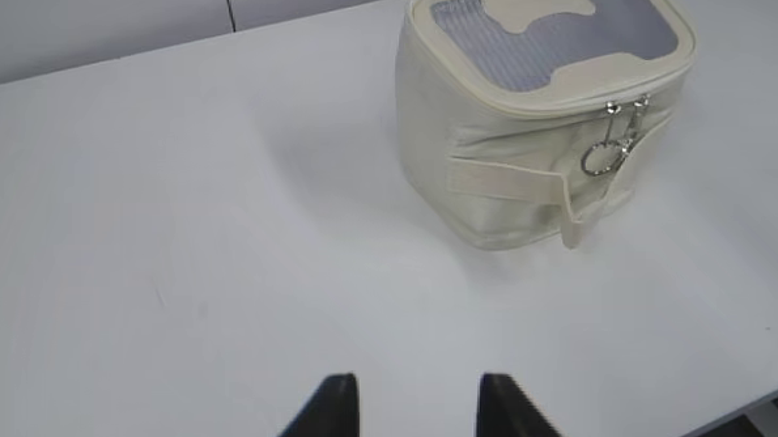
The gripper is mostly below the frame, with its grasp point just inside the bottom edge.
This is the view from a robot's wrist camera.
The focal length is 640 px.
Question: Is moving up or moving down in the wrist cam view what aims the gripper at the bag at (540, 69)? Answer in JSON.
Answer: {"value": "up"}

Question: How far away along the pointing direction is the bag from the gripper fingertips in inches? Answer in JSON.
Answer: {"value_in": 12.3}

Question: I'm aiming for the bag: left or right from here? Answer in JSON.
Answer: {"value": "right"}

